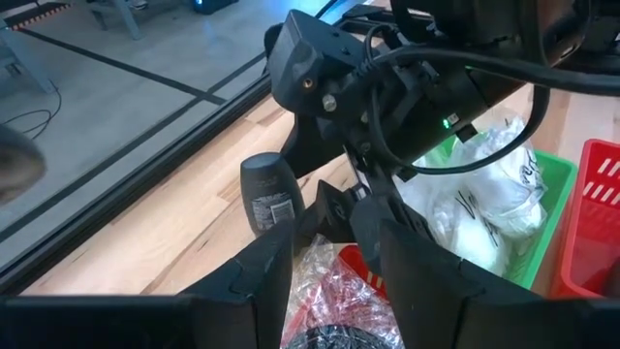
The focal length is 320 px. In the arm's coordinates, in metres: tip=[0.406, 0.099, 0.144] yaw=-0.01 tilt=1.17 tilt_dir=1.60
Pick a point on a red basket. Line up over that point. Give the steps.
Red basket: pixel (591, 243)
Going straight down, the gripper lands at: (346, 319)
Error right in the image: about 0.205 m
Error up in the image: about 0.083 m
Image right, in the arm's axes = (cos(yaw), sin(yaw)) = (cos(-0.01), sin(-0.01)) = (1.000, -0.010)
Image up, in the arm's axes = (-sin(yaw), cos(yaw)) = (0.010, 1.000)
Move = error right * image right + error up * image up = 0.205 * (1.000, -0.010) + 0.083 * (0.010, 1.000) = (0.206, 0.081) m
Goal = tip + move = (0.406, 0.099) + (0.206, 0.081) = (0.612, 0.180) m
Length of the move = sqrt(0.206^2 + 0.081^2) = 0.221 m
Lined up before moving (within 0.02 m)? 0.221 >= 0.02, so no
